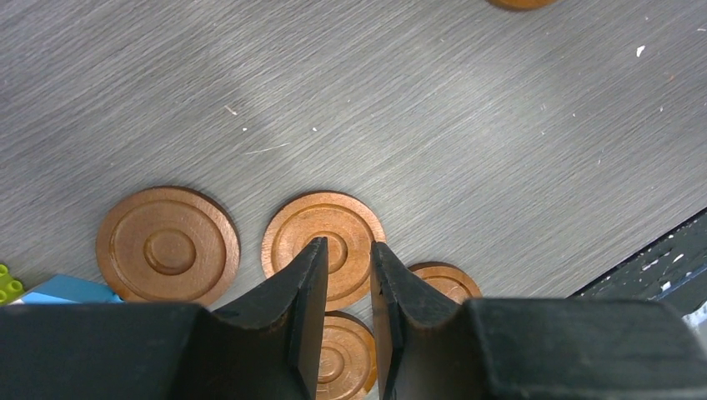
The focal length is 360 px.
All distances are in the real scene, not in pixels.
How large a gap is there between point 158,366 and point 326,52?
11.32 inches

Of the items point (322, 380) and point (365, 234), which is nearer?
point (365, 234)

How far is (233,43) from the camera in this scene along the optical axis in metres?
0.273

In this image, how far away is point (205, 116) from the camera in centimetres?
28.1

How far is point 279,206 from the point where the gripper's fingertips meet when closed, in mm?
170

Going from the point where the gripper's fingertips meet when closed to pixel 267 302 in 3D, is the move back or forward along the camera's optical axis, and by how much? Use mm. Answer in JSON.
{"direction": "back", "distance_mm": 69}

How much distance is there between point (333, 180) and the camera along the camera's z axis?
0.310 meters

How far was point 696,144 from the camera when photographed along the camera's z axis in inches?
14.29

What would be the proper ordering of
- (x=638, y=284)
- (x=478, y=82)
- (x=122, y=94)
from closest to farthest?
(x=122, y=94)
(x=478, y=82)
(x=638, y=284)

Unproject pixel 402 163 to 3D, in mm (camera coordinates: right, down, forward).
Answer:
(43, -34, 317)

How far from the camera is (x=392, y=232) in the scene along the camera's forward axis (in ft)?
1.082

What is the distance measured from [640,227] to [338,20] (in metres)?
0.368

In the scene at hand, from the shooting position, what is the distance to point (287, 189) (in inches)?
12.02

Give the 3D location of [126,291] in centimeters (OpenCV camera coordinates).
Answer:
(-18.6, 7.3, 29.2)

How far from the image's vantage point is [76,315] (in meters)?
0.033

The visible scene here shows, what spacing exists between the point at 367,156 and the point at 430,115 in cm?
6.5

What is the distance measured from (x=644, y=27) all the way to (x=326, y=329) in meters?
0.401

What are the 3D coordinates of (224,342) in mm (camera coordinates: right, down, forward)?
(-15, 16, 41)

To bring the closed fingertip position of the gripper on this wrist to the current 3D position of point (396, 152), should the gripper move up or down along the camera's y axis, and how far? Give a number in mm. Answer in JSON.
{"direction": "up", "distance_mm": 61}

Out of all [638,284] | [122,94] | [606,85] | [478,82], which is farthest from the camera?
[638,284]

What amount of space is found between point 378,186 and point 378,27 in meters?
0.129

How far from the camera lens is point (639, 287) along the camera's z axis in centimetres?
39.0

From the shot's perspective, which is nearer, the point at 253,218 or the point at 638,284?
the point at 253,218

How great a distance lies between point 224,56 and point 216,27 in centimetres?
2.1

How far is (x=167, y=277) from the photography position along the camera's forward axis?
296 millimetres

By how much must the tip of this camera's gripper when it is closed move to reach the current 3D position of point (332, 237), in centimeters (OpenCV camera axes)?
(-1.6, 1.3, 16.7)

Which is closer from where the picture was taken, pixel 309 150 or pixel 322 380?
pixel 309 150
